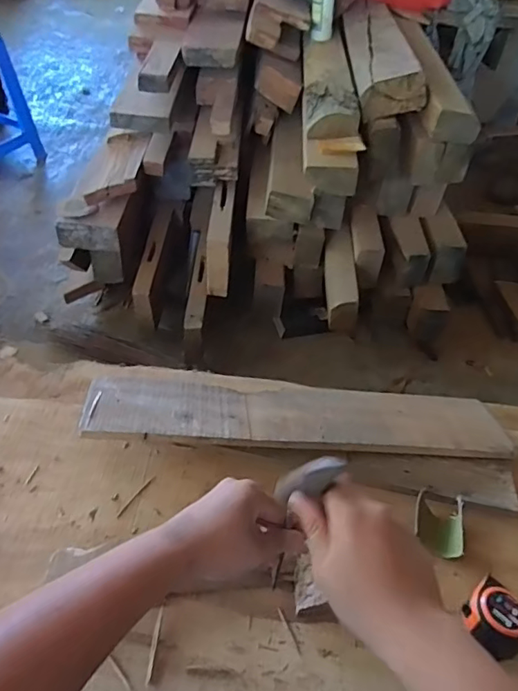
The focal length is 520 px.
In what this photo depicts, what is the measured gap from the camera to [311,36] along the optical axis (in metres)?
1.353

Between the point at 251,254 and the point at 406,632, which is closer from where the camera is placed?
the point at 406,632

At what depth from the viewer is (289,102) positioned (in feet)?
4.423

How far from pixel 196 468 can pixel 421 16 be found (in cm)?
142.6

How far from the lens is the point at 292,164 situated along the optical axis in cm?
120.7

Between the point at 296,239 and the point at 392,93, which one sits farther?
the point at 296,239

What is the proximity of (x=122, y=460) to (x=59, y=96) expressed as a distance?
203.6 centimetres

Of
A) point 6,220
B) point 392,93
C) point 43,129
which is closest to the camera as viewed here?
point 392,93

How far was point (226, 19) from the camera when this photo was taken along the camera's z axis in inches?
52.52

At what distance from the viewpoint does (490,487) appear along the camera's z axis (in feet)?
2.256

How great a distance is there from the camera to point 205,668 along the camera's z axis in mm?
526

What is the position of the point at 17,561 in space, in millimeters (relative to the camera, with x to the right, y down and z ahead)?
(-271, 243, 592)

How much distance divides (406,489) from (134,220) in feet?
3.396

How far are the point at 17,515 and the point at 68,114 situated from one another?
1955 millimetres

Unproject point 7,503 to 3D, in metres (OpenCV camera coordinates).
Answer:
(-0.305, 0.191, 0.634)

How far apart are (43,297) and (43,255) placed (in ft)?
0.608

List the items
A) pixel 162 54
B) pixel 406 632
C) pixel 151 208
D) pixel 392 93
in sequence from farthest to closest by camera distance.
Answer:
1. pixel 151 208
2. pixel 162 54
3. pixel 392 93
4. pixel 406 632

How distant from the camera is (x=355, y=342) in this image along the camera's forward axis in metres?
1.407

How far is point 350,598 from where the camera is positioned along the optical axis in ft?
1.213

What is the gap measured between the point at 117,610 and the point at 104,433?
0.307 metres

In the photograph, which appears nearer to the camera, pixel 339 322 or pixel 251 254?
pixel 339 322

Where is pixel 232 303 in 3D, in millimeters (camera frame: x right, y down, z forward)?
(-72, -112, 1377)

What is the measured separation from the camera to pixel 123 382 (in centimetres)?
73.6
